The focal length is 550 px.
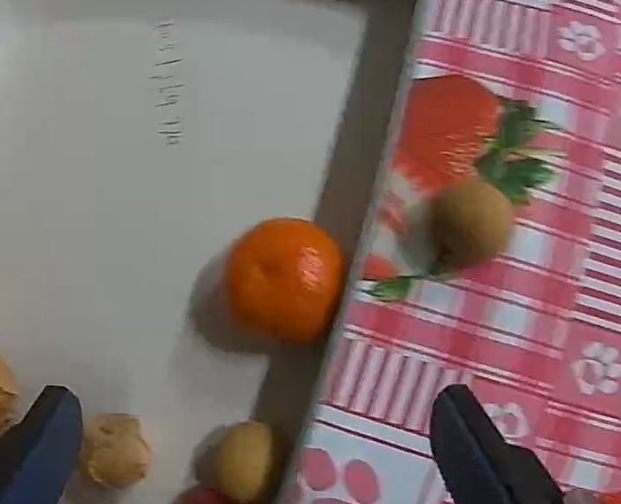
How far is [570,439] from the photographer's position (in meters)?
0.17

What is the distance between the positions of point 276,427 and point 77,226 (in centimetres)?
11.4

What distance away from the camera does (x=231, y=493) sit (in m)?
0.16

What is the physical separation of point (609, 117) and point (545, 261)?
0.06 meters

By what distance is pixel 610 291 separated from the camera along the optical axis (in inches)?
6.87

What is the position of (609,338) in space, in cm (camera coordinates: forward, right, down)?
(17.2, 10.7, 3.0)

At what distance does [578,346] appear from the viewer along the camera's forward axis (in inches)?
6.83

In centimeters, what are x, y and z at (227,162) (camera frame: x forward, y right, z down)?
(20.3, -3.1, -3.4)

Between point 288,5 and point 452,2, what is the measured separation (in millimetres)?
68

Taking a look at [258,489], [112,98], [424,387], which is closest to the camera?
[258,489]

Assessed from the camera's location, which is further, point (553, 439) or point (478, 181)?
point (478, 181)

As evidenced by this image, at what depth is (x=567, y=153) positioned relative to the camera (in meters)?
0.18

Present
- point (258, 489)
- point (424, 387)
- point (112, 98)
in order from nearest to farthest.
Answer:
point (258, 489) < point (424, 387) < point (112, 98)

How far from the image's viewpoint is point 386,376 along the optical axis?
0.603 feet

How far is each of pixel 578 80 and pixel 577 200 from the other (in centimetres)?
4.9

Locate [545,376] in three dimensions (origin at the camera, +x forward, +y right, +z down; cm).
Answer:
(17.4, 8.2, 4.2)

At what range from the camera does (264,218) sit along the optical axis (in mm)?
197

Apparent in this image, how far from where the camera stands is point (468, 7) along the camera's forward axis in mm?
203

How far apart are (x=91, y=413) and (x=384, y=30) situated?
19.0 centimetres

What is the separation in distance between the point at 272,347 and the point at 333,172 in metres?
0.07

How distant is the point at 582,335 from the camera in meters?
0.17

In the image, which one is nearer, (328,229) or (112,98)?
(328,229)

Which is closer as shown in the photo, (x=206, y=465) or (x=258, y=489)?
(x=258, y=489)
